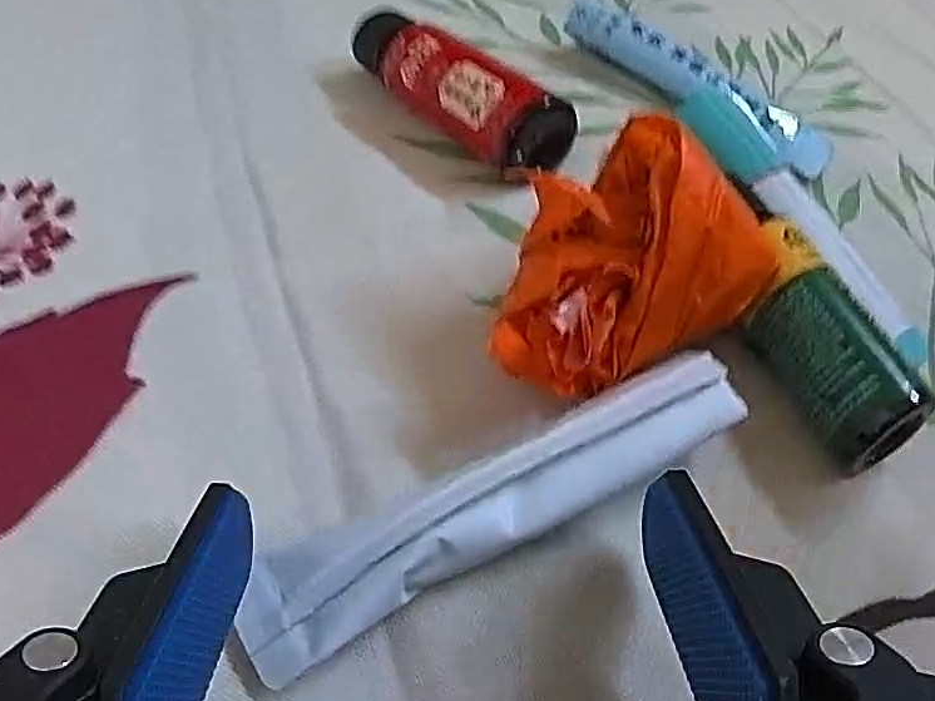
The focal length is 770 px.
- How wide is the orange wrapper at (639, 262) where the fingers would close on it? (Unit: centimeters) Tell me briefly.
- 5.1 centimeters
